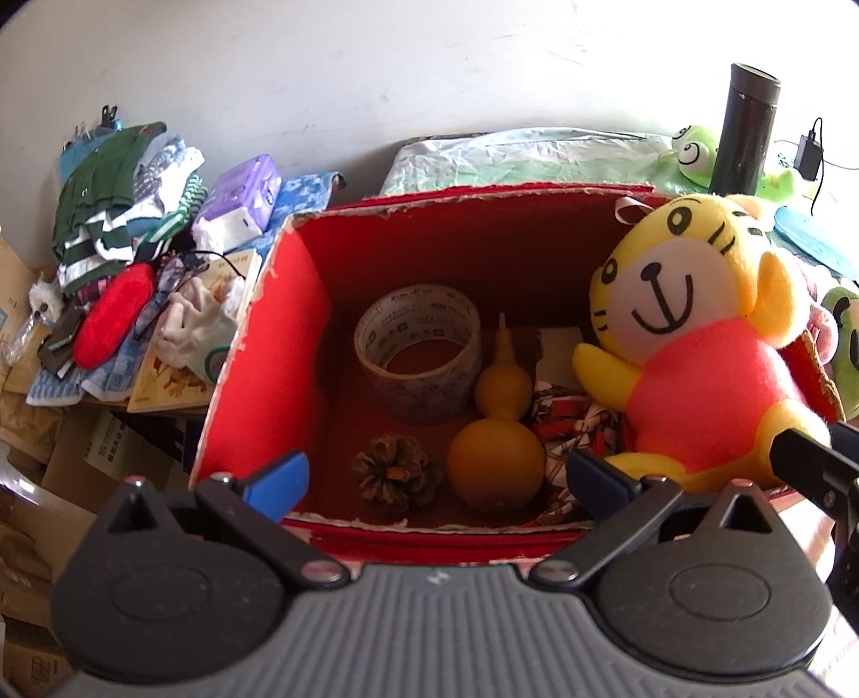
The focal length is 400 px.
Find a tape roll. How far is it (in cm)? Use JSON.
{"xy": [409, 316], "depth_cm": 29.3}
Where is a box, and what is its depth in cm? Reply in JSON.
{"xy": [523, 251], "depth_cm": 25.0}
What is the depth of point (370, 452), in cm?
23.0
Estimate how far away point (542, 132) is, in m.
0.507
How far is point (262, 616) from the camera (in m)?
0.046
